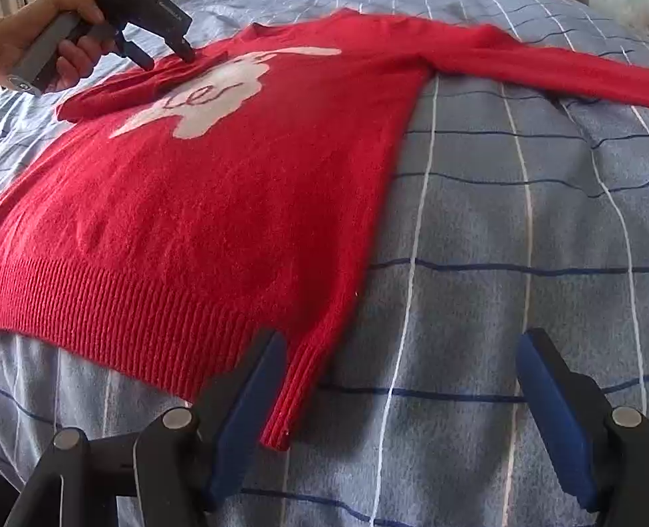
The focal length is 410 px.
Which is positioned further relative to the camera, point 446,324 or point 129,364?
point 129,364

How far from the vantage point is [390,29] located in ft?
1.219

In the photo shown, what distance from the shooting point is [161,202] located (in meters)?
0.208

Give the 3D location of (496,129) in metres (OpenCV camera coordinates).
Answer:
(0.096, -0.075, 0.208)

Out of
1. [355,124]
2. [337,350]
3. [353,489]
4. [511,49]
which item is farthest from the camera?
[511,49]

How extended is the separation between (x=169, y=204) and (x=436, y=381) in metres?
0.156

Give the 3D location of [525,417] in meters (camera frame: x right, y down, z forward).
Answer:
(0.063, 0.052, 0.117)

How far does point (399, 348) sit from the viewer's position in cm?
14.4

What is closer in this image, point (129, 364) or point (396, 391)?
point (396, 391)

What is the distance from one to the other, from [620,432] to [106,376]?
20.1 centimetres

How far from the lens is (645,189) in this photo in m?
0.153

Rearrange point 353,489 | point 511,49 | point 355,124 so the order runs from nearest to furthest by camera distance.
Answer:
point 353,489, point 355,124, point 511,49

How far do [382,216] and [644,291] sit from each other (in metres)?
0.117

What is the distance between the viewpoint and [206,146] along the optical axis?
237mm

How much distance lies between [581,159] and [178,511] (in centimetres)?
22.6

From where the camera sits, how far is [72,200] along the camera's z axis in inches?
9.04

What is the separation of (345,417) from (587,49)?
0.360m

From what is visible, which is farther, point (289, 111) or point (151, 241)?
point (289, 111)

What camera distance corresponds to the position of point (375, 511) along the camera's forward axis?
0.126m

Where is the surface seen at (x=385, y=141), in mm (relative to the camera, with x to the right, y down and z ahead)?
(32, -64, 209)

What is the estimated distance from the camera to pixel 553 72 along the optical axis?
244 mm

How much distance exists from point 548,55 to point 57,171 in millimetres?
408

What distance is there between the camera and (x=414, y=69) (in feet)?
0.929
